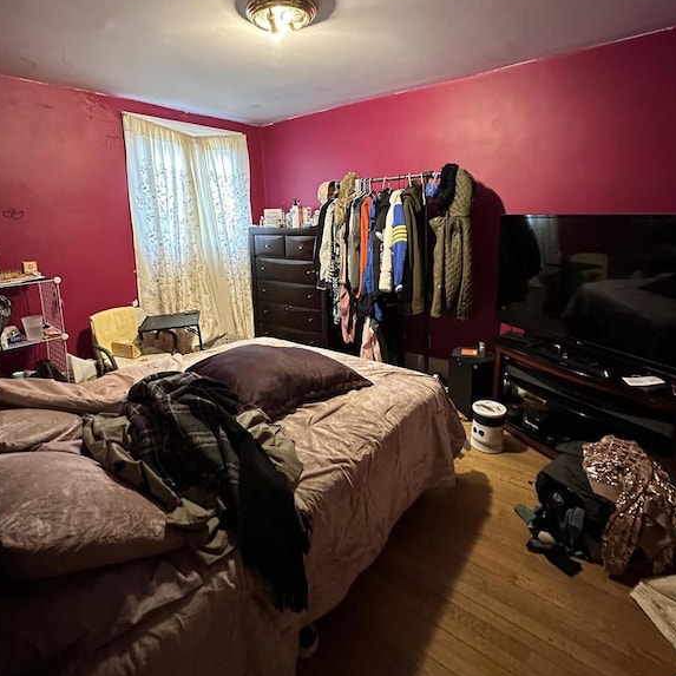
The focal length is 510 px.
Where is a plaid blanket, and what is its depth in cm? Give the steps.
Pixel: (222, 472)
Opposite edges: (149, 378), (304, 606)
Apparent size = sqrt((304 - 149)^2 + (606 - 378)^2) = 276 px
Physical size ≈ 79.9 cm
Distance from the camera = focal length * physical size / apparent size = 510 * 79.9 / 276 = 147.6 cm
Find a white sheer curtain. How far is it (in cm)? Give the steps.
Pixel: (191, 223)
Opposite edges: (165, 122), (212, 339)
Apparent size = sqrt((212 - 165)^2 + (339 - 122)^2) = 222 px
Physical size ≈ 164.3 cm
Distance from the camera = focal length * physical size / apparent size = 510 * 164.3 / 222 = 377.4 cm
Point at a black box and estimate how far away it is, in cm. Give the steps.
Pixel: (470, 379)
Opposite edges: (467, 418), (468, 347)
Apparent size = sqrt((468 - 467)^2 + (418 - 347)^2) = 71 px
Physical size ≈ 40.4 cm
Distance from the camera = focal length * physical size / apparent size = 510 * 40.4 / 71 = 290.2 cm
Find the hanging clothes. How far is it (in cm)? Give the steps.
Pixel: (453, 248)
Opposite edges: (451, 314), (458, 168)
Apparent size = sqrt((458 - 451)^2 + (314 - 168)^2) = 146 px
Physical size ≈ 86.1 cm
Distance from the camera = focal length * physical size / apparent size = 510 * 86.1 / 146 = 300.8 cm
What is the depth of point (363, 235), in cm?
321.8
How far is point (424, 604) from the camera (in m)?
1.765
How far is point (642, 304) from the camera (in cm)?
227.0
